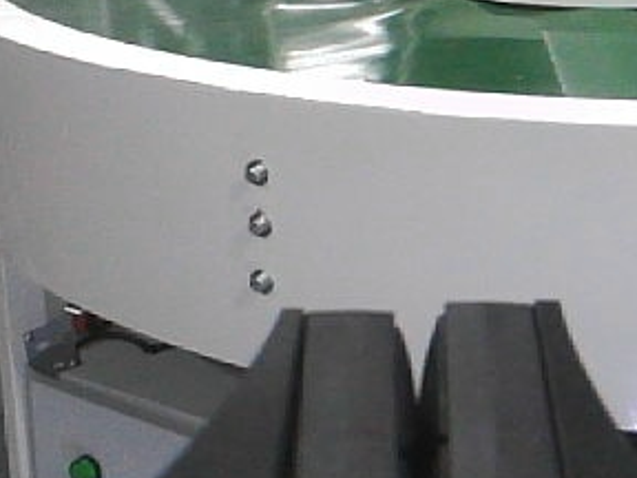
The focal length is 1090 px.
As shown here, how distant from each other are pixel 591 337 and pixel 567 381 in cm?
64.1

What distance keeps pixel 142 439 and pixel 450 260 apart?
1.362ft

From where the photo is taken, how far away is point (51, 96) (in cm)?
88.6

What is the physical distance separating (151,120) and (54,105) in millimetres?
112

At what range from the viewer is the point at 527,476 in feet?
0.313

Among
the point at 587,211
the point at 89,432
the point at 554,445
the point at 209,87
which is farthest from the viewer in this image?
the point at 89,432

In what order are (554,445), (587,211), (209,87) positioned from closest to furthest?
(554,445), (587,211), (209,87)

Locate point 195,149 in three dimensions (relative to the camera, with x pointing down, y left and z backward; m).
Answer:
(-0.065, 0.087, -0.800)

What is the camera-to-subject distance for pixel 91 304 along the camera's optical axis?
92.8 centimetres

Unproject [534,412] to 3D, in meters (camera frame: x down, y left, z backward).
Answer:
(0.016, -0.020, -0.104)

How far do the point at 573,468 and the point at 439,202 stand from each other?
0.636 metres

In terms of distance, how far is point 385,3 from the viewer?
1.227 metres

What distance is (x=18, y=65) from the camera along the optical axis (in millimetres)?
910

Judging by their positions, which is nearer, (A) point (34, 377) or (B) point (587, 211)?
(B) point (587, 211)

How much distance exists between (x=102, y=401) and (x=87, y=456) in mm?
62

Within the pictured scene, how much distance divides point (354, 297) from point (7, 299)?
424mm

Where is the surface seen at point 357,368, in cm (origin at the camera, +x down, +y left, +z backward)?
(1.3, -0.4, -11.4)

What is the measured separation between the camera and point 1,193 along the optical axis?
999 millimetres

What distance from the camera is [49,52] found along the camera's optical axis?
874 millimetres

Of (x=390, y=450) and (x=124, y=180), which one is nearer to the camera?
(x=390, y=450)

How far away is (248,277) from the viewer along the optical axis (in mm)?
813

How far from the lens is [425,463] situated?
0.101 metres

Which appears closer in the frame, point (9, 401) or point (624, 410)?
point (624, 410)
